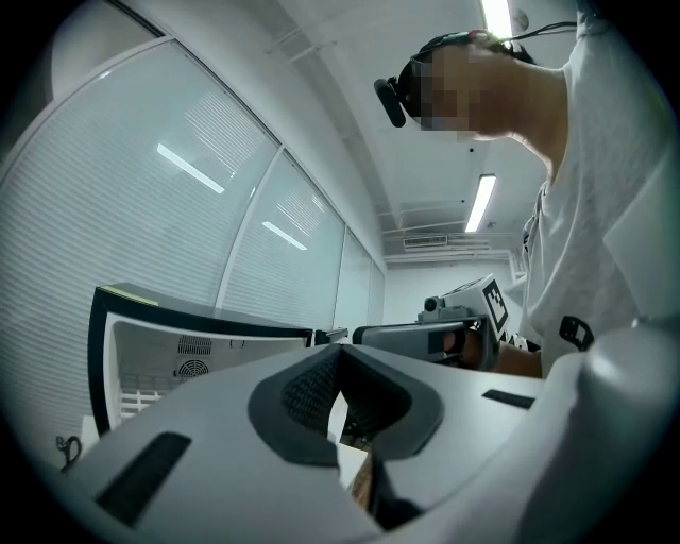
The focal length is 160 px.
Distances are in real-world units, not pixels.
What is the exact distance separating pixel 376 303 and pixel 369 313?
426mm

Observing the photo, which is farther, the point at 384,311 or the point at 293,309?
the point at 384,311

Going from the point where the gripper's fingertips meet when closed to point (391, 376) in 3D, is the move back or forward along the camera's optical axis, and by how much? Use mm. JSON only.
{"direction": "back", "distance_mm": 43}

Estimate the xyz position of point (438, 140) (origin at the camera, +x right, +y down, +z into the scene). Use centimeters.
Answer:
(119.5, -159.1, 146.4)

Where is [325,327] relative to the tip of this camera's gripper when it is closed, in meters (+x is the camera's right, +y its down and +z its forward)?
(-0.145, 0.471, 1.295)

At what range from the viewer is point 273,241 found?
3.085 feet

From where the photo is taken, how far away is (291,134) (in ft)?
3.359

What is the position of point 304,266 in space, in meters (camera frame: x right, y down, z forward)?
(-0.274, -0.031, 1.188)

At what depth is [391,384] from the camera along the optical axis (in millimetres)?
63

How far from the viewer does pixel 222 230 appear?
0.663 m

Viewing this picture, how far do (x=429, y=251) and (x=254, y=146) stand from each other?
3250mm

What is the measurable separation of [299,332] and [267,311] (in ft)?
1.979

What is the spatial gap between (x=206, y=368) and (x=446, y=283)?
377.5cm

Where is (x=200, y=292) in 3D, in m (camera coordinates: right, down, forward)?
(-0.614, 0.098, 0.566)

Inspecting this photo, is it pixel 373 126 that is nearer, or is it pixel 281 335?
pixel 281 335

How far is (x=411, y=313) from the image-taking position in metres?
3.075

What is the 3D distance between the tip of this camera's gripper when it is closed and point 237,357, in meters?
0.486

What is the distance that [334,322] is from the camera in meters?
1.542

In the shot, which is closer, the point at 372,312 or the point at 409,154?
the point at 409,154

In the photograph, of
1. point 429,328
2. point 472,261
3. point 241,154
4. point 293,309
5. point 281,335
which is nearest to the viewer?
point 429,328

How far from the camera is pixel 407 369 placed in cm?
7.2

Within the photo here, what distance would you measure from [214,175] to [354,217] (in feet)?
5.354

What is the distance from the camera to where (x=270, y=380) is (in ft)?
0.200

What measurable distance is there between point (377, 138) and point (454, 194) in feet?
5.013

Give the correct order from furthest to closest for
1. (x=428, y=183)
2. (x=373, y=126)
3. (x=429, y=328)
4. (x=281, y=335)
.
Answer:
(x=428, y=183)
(x=373, y=126)
(x=281, y=335)
(x=429, y=328)

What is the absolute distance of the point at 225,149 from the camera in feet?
2.050

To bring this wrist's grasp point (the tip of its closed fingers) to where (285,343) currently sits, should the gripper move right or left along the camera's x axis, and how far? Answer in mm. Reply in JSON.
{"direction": "left", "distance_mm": 154}
